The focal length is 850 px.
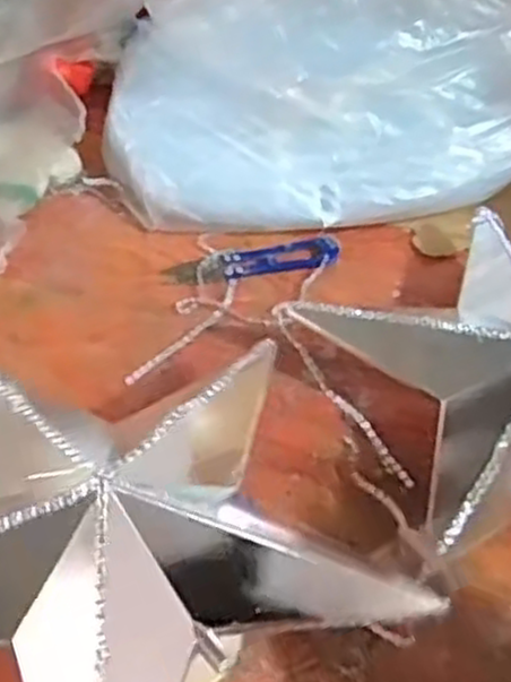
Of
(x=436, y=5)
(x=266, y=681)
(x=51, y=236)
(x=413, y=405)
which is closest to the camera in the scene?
(x=266, y=681)

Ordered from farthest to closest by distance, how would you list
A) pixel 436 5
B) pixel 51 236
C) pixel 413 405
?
pixel 51 236 > pixel 436 5 > pixel 413 405

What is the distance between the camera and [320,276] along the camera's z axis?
0.588 metres

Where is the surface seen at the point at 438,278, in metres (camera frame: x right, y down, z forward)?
(0.124, -0.043, 0.583)

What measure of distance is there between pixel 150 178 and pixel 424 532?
1.056 feet

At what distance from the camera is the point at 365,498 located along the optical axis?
465mm

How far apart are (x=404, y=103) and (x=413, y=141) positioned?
26 mm

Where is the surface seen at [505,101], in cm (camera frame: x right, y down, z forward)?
(17.1, -16.5, 58.3)

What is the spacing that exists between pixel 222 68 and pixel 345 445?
0.274 m

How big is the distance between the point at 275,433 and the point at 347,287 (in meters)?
0.137

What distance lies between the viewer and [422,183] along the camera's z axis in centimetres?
57.3

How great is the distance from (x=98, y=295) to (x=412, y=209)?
0.224 meters

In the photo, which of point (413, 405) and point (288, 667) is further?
point (413, 405)

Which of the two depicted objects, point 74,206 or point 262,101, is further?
point 74,206

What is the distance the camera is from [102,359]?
1.766 ft

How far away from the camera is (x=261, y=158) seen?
58.0cm

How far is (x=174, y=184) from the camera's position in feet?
1.945

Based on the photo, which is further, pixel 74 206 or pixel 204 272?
pixel 74 206

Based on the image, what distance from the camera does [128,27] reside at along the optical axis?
0.725 metres

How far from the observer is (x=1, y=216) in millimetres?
619

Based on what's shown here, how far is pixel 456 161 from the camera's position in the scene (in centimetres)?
56.8

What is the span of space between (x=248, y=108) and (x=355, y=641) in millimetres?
349

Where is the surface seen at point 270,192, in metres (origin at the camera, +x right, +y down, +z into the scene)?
(0.010, -0.103, 0.582)
